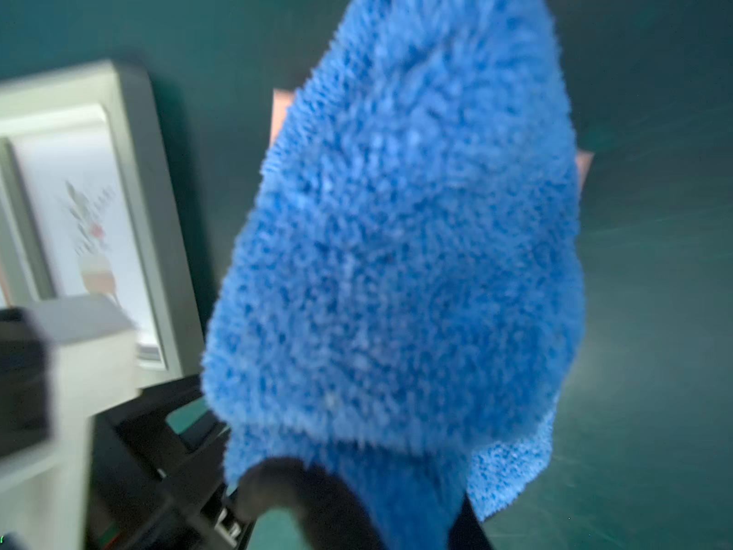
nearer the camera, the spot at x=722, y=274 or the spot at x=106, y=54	The spot at x=722, y=274.
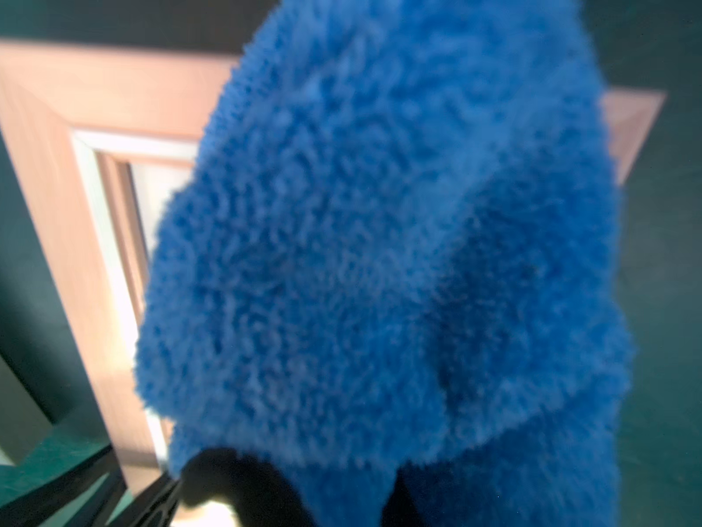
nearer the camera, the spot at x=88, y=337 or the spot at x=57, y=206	The spot at x=57, y=206.
